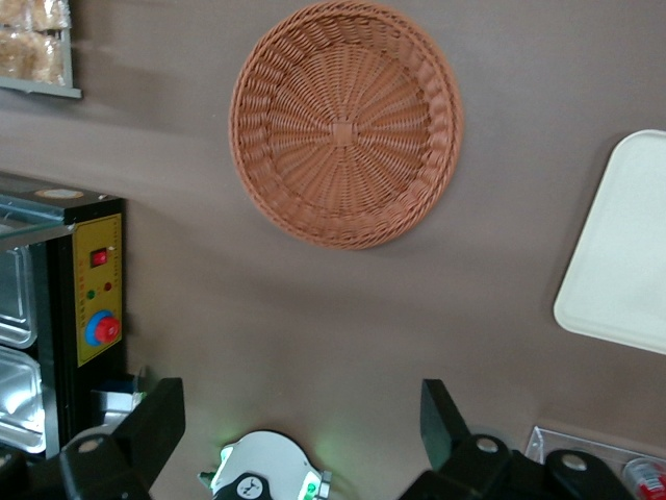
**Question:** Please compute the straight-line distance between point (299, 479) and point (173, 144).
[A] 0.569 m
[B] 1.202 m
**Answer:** [A] 0.569 m

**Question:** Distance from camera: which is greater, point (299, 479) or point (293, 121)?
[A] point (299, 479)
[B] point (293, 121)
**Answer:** [A] point (299, 479)

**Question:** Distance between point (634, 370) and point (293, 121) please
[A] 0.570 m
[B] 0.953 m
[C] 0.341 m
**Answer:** [A] 0.570 m

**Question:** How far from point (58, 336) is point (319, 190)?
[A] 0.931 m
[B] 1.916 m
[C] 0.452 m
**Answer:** [C] 0.452 m

